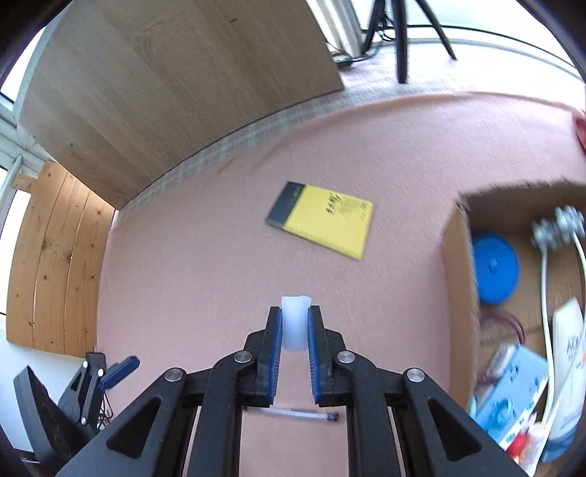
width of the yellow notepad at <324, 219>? 5.0 cm
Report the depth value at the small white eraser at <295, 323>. 10.9 cm
